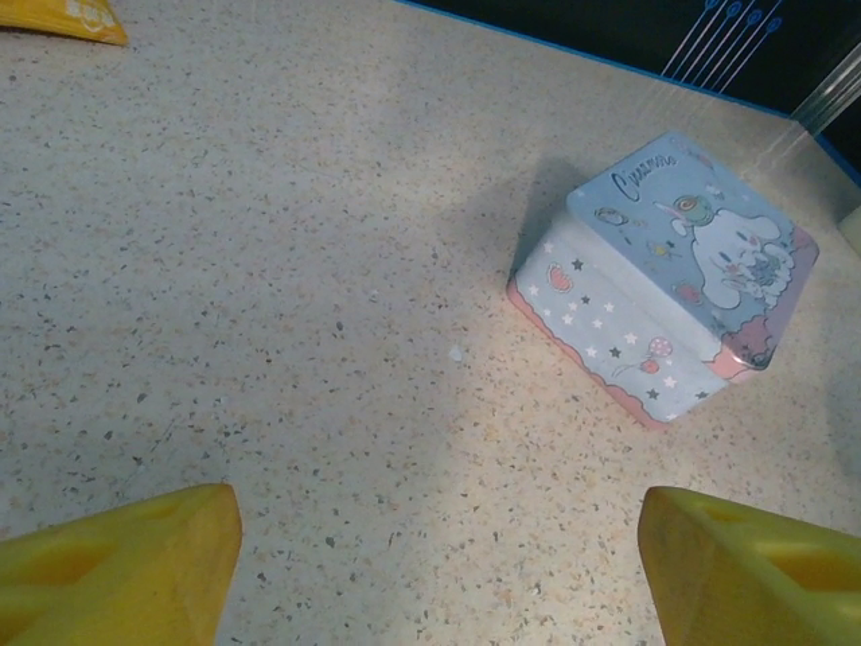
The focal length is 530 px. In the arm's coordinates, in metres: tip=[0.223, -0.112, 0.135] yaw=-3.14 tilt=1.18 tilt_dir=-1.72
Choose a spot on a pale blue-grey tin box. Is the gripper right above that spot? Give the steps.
Pale blue-grey tin box: at (666, 290)
Going straight down, the gripper lands at: (310, 626)
Gap right in the image ≈ 0.136 m
Gap up in the image ≈ 0.142 m
Image right, in the arm's axes = (cos(yaw), sin(yaw)) = (cos(-3.14), sin(-3.14)) = (-1.000, -0.002)
Image up, in the arm's axes = (-sin(yaw), cos(yaw)) = (0.002, -1.000)
Move = gap right · image right + gap up · image up = 0.136 · (-1.000, -0.002) + 0.142 · (0.002, -1.000) = (-0.136, -0.142) m
Target = tip + move = (0.223, -0.112) + (-0.136, -0.142) = (0.087, -0.254) m
Distance to move = √((-0.136)² + (-0.142)²) = 0.197 m
Lined up (within 0.02 m)? 0.197 ≥ 0.02, so no
